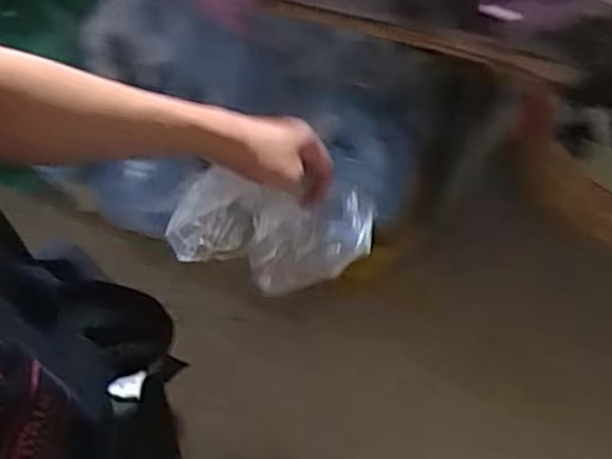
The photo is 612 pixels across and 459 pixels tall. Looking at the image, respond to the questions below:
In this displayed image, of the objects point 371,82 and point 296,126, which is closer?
point 296,126

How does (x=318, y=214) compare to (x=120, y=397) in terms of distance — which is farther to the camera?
(x=318, y=214)

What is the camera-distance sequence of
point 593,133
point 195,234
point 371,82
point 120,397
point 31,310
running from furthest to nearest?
point 593,133 → point 371,82 → point 195,234 → point 120,397 → point 31,310

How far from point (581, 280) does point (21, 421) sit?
4.403 feet

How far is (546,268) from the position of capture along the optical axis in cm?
150.2

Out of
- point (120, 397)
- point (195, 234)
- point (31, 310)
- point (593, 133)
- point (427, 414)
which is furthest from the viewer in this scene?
point (593, 133)

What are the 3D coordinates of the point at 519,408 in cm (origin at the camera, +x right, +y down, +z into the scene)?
(41.3, 34.8, 148.0)

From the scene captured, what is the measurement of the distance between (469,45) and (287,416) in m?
0.92

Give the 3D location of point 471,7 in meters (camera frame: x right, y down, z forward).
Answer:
(0.156, -0.210, 0.720)

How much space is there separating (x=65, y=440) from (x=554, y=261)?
1.26 metres

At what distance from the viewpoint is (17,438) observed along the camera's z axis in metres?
0.36

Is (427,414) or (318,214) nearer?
(318,214)

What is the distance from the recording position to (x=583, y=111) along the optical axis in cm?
163.7

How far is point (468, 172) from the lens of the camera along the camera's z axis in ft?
4.64

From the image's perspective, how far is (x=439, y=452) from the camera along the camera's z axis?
1.42 m

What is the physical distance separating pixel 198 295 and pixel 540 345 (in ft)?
2.24

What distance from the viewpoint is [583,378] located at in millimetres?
1532

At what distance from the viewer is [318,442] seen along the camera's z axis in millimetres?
1448

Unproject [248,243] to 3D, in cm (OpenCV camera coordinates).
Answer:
(-5.9, 1.5, 76.7)

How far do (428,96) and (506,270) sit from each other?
0.42 meters

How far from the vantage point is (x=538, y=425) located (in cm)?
149.4

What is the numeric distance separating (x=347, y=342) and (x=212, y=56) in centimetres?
60.9

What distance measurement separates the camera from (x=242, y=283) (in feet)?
4.87
